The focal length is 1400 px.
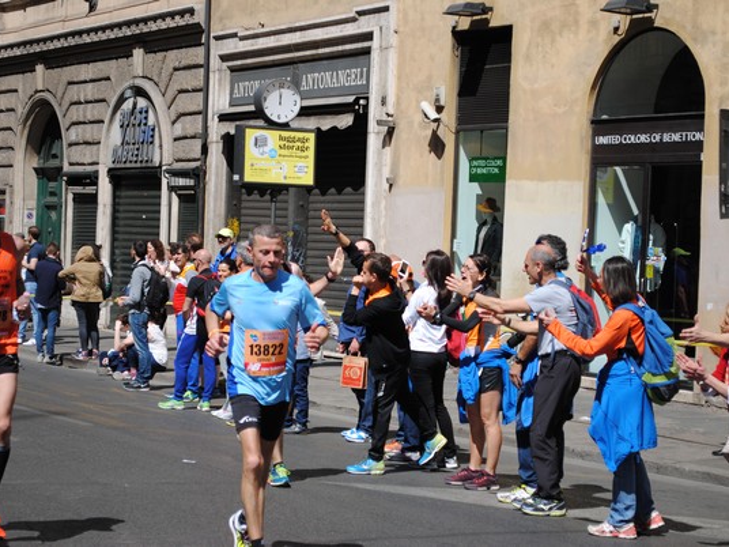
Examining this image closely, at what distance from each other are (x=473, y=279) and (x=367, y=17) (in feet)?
40.8

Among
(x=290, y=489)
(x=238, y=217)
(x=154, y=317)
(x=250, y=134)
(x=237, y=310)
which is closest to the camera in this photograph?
(x=237, y=310)

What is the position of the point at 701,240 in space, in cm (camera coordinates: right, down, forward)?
(413, -41, 1714)

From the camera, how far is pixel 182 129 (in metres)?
27.6

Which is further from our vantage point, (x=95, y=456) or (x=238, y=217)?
(x=238, y=217)

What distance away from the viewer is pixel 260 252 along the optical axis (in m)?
8.18

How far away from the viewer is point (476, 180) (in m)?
21.2

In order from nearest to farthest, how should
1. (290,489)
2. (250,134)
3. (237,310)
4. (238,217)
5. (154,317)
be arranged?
(237,310)
(290,489)
(154,317)
(250,134)
(238,217)

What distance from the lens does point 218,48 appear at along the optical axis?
2680 centimetres

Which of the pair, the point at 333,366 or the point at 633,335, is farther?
the point at 333,366

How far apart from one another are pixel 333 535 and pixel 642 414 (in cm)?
220

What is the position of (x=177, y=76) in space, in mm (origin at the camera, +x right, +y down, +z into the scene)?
(-3721, -3910, 27920)

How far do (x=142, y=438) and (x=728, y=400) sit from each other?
600 centimetres

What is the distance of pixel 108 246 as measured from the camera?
30.4 meters

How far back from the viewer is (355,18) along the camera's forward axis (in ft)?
75.9

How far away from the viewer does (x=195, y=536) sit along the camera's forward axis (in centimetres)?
841

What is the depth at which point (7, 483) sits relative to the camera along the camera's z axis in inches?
394

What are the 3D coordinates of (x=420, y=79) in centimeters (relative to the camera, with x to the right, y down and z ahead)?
(88, -302, 2179)

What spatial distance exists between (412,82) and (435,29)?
0.95 meters

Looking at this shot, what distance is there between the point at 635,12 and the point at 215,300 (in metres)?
10.9

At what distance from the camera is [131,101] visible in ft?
97.2

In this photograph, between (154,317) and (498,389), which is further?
(154,317)

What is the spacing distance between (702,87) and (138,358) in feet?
25.8
